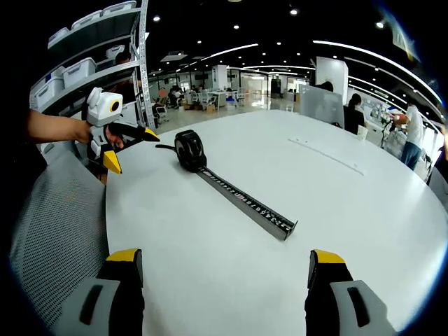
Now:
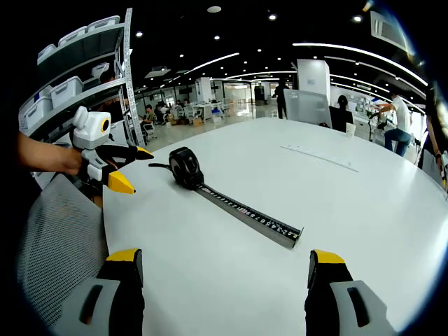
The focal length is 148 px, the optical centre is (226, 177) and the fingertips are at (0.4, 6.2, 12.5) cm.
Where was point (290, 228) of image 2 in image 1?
[284, 220]
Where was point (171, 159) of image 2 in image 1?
[177, 141]
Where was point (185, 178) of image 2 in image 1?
[188, 160]
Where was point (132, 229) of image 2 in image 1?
[133, 207]
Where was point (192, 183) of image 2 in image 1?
[195, 165]
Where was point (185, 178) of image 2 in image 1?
[187, 160]
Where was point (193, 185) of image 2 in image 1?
[195, 167]
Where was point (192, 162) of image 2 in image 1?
[196, 145]
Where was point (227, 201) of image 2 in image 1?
[226, 186]
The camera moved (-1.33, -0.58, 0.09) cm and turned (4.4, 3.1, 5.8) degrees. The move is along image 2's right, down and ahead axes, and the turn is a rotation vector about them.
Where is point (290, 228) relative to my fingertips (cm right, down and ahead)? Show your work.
In image 1: (284, 220)
Lens distortion: too large to triangulate
Depth by eye ≈ 18.9 cm
Right of the camera ≈ 9.1 cm
Down from the camera ≈ 7.2 cm
From the fingertips = (right, down, depth) - fingertips = (9.1, 7.2, 18.9) - (0.4, 6.2, 12.5) = (8.7, 1.0, 6.4) cm
Would closing now pinch that exact spot? no
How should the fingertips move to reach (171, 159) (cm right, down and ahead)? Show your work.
In image 1: (177, 141)
Lens distortion: small
Without the rotation = (177, 141) rotated by (-4.4, -3.1, -5.8) degrees = (166, 158)
Parallax in x = 166 - 171 = -5 px, too small to triangulate
Depth by eye ≈ 32.6 cm
Right of the camera ≈ -12.6 cm
Down from the camera ≈ -4.3 cm
From the fingertips = (right, down, depth) - fingertips = (-12.6, -4.3, 32.6) - (0.4, 6.2, 12.5) = (-13.0, -10.5, 20.1) cm
Would closing now pinch that exact spot? no
